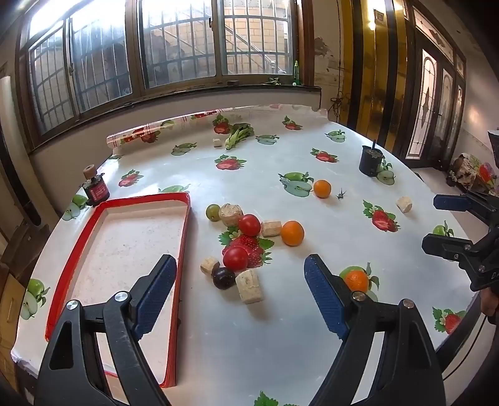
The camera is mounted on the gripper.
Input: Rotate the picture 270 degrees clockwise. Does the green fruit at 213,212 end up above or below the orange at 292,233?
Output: Below.
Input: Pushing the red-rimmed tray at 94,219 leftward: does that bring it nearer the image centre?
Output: No.
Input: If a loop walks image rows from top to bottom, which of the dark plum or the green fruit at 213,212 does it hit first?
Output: The green fruit.
